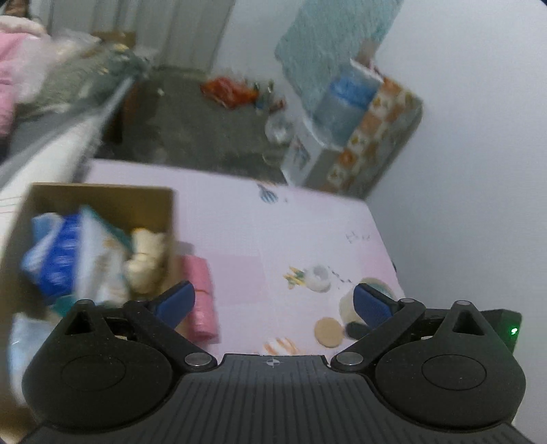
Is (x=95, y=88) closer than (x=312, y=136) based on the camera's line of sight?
Yes

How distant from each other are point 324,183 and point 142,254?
100.6cm

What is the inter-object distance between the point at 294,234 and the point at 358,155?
680 mm

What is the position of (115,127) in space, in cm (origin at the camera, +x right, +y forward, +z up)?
(-83.1, 107.9, 50.9)

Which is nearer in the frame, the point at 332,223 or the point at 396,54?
the point at 332,223

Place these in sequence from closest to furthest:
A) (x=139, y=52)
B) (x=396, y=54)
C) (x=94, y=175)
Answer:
1. (x=94, y=175)
2. (x=396, y=54)
3. (x=139, y=52)

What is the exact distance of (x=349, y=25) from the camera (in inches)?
47.35

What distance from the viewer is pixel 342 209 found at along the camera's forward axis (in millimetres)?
609

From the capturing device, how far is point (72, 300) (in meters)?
0.21

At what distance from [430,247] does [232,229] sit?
0.79 metres

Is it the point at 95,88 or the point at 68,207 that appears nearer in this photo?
the point at 68,207

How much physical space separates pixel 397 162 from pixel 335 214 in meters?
0.63

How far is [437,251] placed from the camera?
821 millimetres

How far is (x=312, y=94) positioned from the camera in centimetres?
159.4

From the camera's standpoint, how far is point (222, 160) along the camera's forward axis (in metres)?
1.37

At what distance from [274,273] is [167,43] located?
265.2 cm

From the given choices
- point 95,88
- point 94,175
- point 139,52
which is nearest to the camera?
point 94,175

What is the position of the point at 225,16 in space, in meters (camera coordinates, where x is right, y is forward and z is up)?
(-0.479, 1.849, 2.030)

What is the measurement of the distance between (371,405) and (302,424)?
1.6 cm

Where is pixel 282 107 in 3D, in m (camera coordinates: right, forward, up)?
(0.067, 1.966, 0.973)

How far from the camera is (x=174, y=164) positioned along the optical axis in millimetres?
1212

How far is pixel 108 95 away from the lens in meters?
0.57

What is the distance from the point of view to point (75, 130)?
38.7 cm
